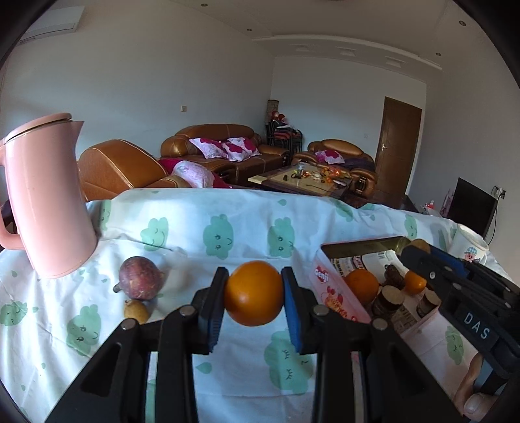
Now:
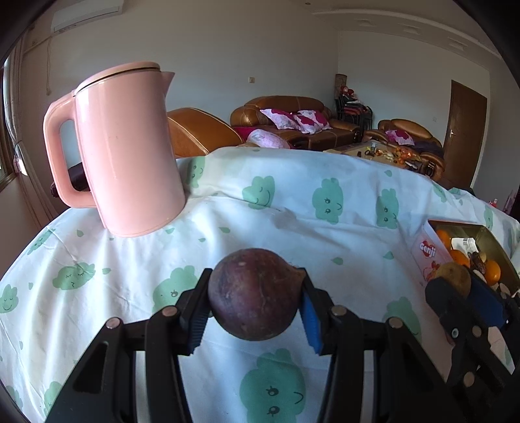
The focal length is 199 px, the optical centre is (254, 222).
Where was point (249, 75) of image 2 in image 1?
[181, 104]
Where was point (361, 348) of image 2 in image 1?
on the gripper
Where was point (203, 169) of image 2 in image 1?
[110, 213]
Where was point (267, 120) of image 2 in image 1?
[196, 150]
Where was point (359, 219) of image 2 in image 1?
[250, 252]
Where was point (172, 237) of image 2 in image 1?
[83, 277]
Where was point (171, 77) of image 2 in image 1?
[80, 126]
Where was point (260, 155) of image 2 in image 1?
[157, 197]
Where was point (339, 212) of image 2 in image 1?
[230, 247]
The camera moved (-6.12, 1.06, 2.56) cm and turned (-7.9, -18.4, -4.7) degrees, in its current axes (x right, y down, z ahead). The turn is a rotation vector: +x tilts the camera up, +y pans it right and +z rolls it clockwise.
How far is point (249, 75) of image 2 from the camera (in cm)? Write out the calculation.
Same point in image 1: (181, 104)
Lens distortion: too large to triangulate
Depth ≈ 218.3 cm
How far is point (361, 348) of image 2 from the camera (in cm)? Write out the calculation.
Same point in image 1: it moves with the camera, so can't triangulate
Depth ≈ 5.2 cm
